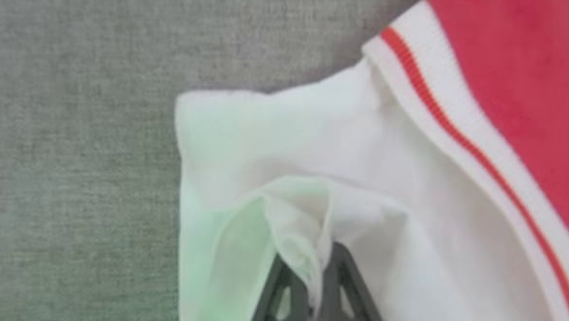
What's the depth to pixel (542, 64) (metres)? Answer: 0.121 m
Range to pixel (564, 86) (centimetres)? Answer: 12.0 cm
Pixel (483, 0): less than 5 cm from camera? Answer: no
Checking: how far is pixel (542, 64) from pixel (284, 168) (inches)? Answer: 2.9 in
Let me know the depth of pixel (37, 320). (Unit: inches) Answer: 4.6 in
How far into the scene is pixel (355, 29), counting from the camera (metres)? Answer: 0.130 m
